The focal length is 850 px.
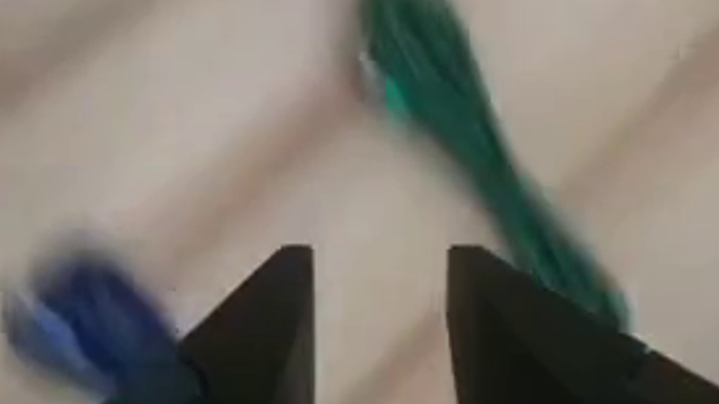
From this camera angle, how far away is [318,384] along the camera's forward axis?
0.278 metres

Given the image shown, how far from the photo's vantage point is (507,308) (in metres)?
0.088

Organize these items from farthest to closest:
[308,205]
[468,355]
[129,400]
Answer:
[308,205] → [468,355] → [129,400]

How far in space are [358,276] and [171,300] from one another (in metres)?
0.062

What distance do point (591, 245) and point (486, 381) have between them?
0.801 ft

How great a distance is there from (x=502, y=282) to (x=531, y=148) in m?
0.219

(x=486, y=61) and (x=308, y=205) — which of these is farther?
(x=486, y=61)

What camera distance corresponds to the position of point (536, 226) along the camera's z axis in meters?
0.305

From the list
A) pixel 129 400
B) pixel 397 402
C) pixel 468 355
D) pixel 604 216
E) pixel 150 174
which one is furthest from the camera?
pixel 604 216

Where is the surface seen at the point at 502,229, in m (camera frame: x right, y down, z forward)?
(0.049, 0.009, 0.301)

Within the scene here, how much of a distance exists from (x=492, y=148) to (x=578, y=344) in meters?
0.215

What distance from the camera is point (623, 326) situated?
1.094 feet

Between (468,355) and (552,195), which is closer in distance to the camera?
(468,355)

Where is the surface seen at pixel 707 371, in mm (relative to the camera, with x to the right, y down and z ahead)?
(141, 68, 360)

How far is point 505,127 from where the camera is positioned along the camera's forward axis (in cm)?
30.2

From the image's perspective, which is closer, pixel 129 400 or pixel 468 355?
pixel 129 400

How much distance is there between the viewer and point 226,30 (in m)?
0.252

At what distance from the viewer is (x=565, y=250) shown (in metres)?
0.314

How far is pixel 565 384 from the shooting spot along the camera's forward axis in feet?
0.237

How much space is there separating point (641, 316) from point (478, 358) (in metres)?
0.265

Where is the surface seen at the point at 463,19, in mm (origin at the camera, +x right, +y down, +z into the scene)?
(35, -63, 290)

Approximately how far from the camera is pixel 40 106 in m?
0.229

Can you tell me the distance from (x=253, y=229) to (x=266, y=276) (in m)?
0.168
